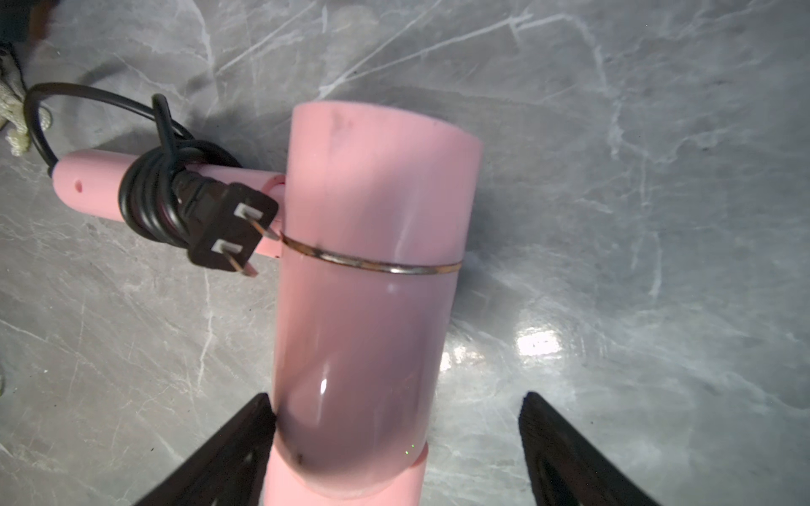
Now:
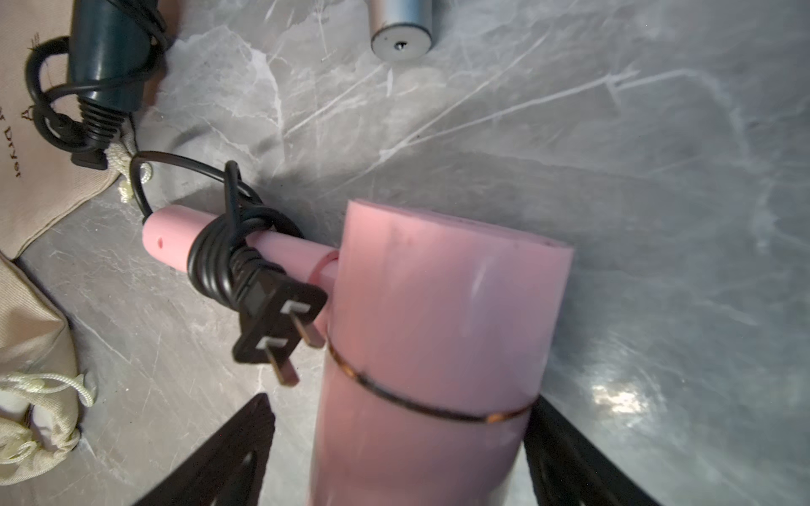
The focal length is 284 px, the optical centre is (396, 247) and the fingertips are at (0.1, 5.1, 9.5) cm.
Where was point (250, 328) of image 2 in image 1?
[202, 232]
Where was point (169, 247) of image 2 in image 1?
[91, 190]
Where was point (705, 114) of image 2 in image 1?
[578, 51]
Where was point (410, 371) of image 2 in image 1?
[358, 238]
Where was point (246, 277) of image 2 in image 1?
[192, 193]
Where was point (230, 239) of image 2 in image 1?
[168, 166]
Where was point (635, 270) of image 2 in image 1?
[534, 180]
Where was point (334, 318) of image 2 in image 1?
[286, 215]
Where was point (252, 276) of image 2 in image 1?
[200, 190]
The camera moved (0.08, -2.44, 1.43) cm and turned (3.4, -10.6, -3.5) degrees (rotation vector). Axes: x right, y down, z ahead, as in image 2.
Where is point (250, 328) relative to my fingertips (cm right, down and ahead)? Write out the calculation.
In image 1: (202, 232)
Lens distortion: small
Corrected for the turn = (202, 232) rotated by (-3.4, 10.6, 3.5) degrees = (272, 240)
Parallax in y = 240 - 328 = -88 px
Pixels from centre = 240 - 247 = -7 px
Depth = (focal length × move down - pixels from centre × move ahead) / parallax = (284 × (-2.44) - (-7) × 1.43) / (-88) = (-692.96 - (-10.01)) / (-88) = -682.95 / (-88) = 7.8 cm
Right of the camera = (x - centre x) × depth / focal length = (250 - 396) × 7.8 / 284 = -4.0 cm
Down from the camera = (y - centre y) × depth / focal length = (328 - 247) × 7.8 / 284 = 2.2 cm
From the fingertips = (right, down, depth) - fingertips = (-4.0, 2.2, 7.8) - (0.1, 5.1, 9.5) = (-4.1, -2.9, -1.7) cm
Between the fingers? no
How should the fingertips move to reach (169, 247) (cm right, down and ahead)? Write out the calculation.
In image 1: (91, 190)
Lens distortion: small
Corrected for the turn = (91, 190) rotated by (-3.4, 10.6, 3.5) degrees = (191, 201)
Parallax in y = 201 - 247 = -46 px
Pixels from centre = 201 - 247 = -46 px
Depth = (focal length × move down - pixels from centre × move ahead) / parallax = (284 × (-2.44) - (-46) × 1.43) / (-46) = (-692.96 - (-65.78)) / (-46) = -627.18 / (-46) = 13.6 cm
Right of the camera = (x - centre x) × depth / focal length = (169 - 396) × 13.6 / 284 = -10.9 cm
Down from the camera = (y - centre y) × depth / focal length = (247 - 247) × 13.6 / 284 = 0.0 cm
From the fingertips = (right, down, depth) - fingertips = (-10.9, 0.0, 13.6) - (0.1, 5.1, 9.5) = (-11.0, -5.1, 4.1) cm
Between the fingers? no
